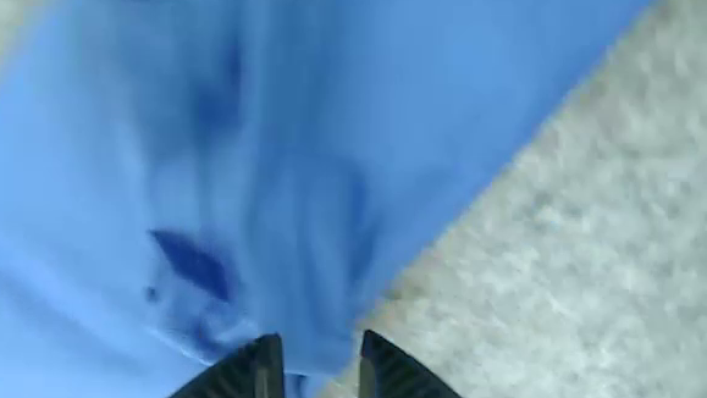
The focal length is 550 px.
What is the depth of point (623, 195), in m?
0.171
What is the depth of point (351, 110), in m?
0.152
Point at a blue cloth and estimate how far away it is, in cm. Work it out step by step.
Position in the image: (206, 159)
Endpoints: (20, 40), (362, 313)
Size in the image = √((362 − 20)² + (313 − 40)²) = 438 px
Actual size ≈ 12.4 cm
Distance = focal length × actual size / size in the image = 550 × 12.4 / 438 = 15.6 cm
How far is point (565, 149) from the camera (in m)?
0.164
